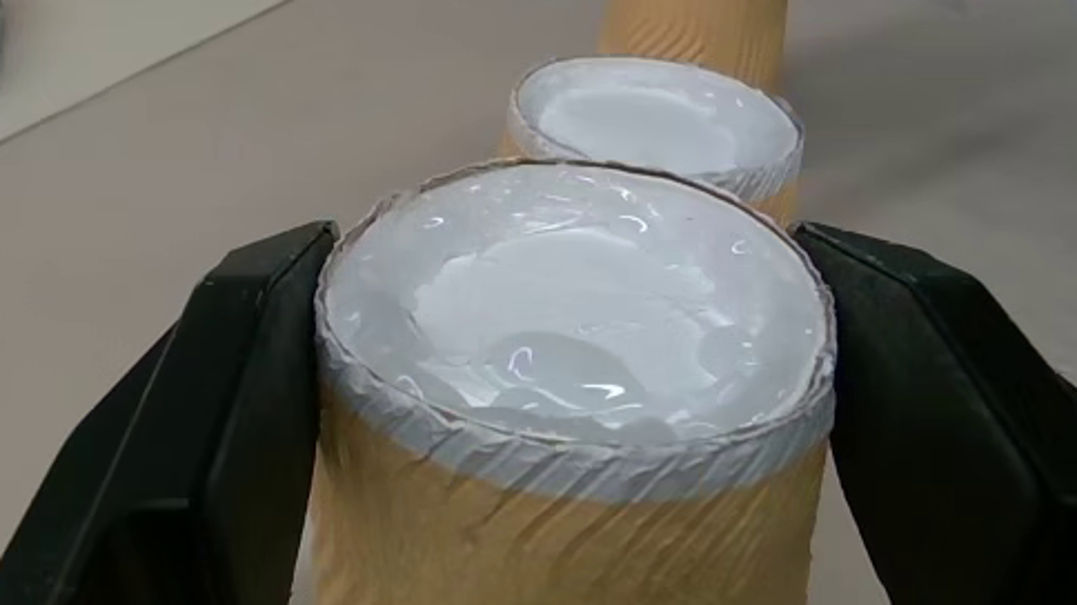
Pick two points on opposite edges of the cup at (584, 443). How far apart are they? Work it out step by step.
True span: about 4.8 cm
Edges: (322, 438), (825, 449)
Span in the image = sqrt((825 - 322)^2 + (449 - 438)^2) = 503 px
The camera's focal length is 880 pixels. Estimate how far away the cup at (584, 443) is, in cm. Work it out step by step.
Distance = focal length * true span / span in the image = 880 * 4.8 / 503 = 8.4 cm
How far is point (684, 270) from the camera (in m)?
0.094
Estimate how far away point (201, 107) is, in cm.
32.9
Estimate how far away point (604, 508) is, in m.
0.071
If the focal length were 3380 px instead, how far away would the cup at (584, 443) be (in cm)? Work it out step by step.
Distance = focal length * true span / span in the image = 3380 * 4.8 / 503 = 32.3 cm
